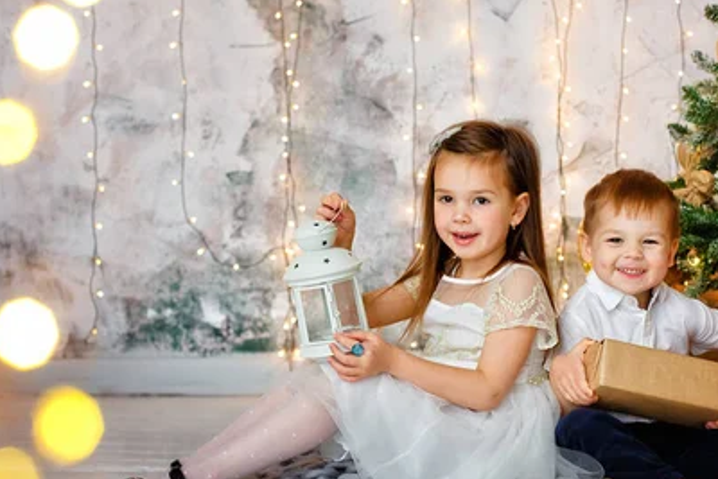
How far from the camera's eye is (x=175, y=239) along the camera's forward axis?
3.99 metres

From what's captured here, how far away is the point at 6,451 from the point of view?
114 inches

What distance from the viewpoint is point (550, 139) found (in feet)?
12.8

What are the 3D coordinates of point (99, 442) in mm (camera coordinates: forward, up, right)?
(3066, -511, -653)

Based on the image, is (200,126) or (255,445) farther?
(200,126)

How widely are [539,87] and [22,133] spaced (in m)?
1.71

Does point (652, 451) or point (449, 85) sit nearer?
point (652, 451)

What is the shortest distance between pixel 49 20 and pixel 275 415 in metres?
2.29

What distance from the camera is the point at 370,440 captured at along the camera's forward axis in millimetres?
2120

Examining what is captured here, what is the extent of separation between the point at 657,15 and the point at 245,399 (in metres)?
1.84

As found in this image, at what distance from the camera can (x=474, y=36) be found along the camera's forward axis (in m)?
3.92

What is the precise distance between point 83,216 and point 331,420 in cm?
209

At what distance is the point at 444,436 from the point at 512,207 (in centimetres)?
47

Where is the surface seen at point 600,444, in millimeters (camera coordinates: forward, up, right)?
(2133, -367, 432)

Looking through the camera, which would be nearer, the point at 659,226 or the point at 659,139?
the point at 659,226

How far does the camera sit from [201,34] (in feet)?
13.0

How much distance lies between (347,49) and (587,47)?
0.79m

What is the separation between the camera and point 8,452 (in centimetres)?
286

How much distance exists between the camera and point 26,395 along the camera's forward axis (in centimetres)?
394

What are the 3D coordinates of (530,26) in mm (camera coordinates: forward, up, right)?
(3901, 700, 561)

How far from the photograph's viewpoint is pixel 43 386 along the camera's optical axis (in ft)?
13.1
